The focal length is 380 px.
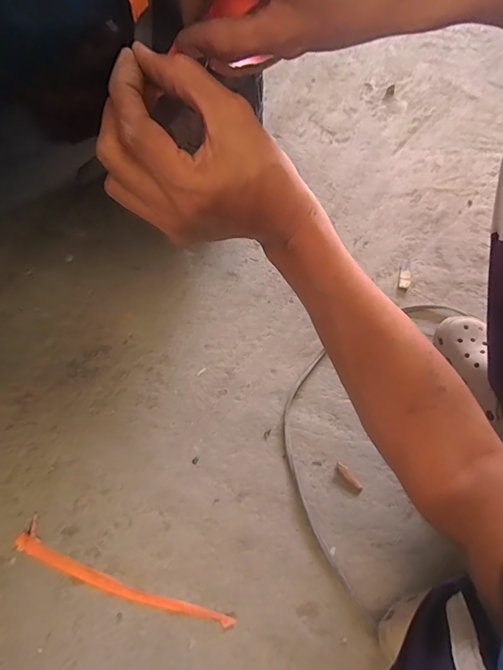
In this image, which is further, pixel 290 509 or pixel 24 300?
pixel 24 300

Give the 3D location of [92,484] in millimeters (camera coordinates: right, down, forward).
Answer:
(-242, 233, 588)

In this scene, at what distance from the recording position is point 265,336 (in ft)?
2.306

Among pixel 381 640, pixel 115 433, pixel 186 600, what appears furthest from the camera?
pixel 115 433

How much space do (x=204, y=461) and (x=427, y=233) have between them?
612mm

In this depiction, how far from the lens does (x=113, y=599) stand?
20.94 inches

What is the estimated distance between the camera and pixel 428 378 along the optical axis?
26.7cm

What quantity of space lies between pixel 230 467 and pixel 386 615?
303 millimetres

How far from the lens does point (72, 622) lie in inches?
20.30

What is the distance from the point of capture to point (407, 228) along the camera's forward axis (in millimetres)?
778

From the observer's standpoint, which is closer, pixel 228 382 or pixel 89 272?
pixel 228 382

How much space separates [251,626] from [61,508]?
0.327m

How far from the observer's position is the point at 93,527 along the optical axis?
56.7 cm

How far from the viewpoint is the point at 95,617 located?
20.53 inches

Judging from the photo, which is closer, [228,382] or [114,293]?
[228,382]

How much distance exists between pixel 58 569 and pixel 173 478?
0.645 ft

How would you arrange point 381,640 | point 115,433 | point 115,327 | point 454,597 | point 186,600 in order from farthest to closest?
point 115,327 → point 115,433 → point 186,600 → point 381,640 → point 454,597

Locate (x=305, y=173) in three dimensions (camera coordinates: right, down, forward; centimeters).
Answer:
(11.5, -32.7, 81.6)

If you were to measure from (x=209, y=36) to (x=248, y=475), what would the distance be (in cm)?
53.4

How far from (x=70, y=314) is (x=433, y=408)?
24.96 inches

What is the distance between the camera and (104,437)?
24.21 inches

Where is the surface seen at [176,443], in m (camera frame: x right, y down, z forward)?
(-0.118, 0.178, 0.613)

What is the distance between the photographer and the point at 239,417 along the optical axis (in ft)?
2.058
